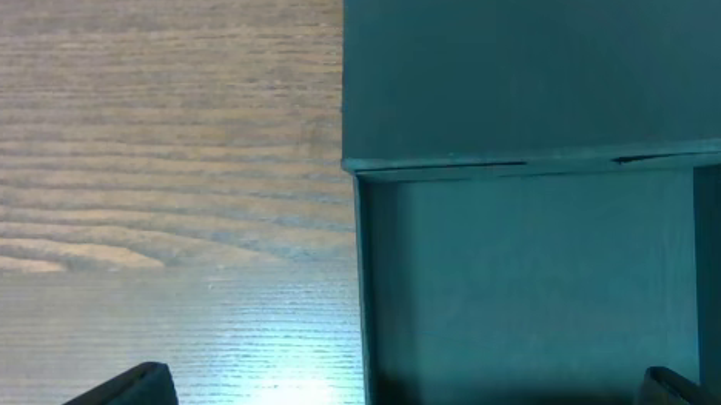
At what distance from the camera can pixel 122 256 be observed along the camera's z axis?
12.27 inches

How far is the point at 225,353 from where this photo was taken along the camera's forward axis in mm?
306

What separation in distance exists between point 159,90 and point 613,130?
253mm

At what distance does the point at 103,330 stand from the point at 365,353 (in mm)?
175

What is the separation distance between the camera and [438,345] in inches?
11.60

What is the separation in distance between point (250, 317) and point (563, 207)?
0.649ft

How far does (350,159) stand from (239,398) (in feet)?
0.580

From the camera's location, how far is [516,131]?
214 millimetres

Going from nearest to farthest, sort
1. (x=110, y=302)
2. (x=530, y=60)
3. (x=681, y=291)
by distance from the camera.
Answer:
(x=530, y=60)
(x=681, y=291)
(x=110, y=302)

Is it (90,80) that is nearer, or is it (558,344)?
(558,344)

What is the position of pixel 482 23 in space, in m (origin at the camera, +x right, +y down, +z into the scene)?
(0.061, -0.089, 0.246)

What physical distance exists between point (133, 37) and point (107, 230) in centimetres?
11.6

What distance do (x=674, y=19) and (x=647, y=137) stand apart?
75 millimetres

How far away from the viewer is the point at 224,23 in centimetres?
30.6

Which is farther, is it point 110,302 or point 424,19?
point 110,302

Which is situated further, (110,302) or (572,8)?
(110,302)

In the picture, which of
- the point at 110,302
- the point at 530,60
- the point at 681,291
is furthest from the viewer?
the point at 110,302

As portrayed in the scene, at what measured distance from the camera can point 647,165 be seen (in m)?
0.247

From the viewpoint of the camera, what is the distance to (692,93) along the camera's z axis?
0.213 m

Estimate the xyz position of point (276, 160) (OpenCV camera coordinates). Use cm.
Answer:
(-4.9, -2.5, 30.3)

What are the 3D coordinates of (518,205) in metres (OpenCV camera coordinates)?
(0.094, 0.002, 0.290)

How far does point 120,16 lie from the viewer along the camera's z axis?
312 millimetres

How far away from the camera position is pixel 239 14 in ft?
1.002
